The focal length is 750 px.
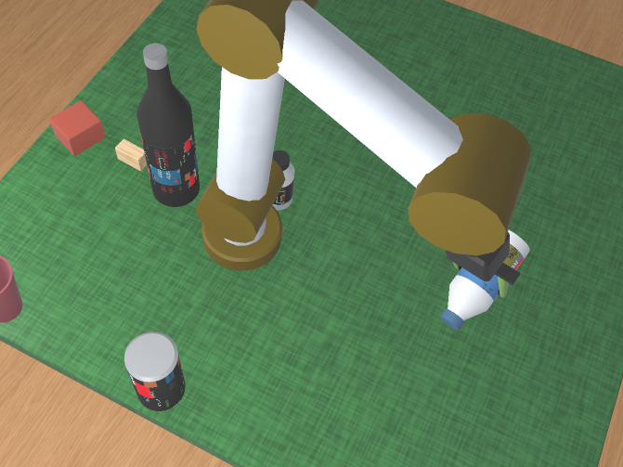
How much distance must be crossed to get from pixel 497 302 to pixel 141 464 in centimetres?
86.0

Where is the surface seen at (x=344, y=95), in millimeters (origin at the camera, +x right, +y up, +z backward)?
(32, 132, -708)

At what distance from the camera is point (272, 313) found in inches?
43.00

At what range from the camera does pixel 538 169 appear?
1263 mm

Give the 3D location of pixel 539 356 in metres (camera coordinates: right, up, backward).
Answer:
(0.330, -0.177, -1.085)

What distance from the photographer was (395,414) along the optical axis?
1.025 m

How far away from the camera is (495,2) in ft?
7.802

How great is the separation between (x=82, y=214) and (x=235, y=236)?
10.79 inches

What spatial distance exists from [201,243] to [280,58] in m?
0.480

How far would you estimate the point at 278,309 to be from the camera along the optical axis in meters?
1.096

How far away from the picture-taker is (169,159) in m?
1.070

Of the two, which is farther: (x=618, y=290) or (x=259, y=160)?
(x=618, y=290)

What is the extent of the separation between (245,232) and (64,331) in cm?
29.7

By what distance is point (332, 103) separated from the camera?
2.357 ft

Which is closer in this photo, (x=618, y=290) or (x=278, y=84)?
(x=278, y=84)

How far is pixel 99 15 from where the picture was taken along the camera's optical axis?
2238mm
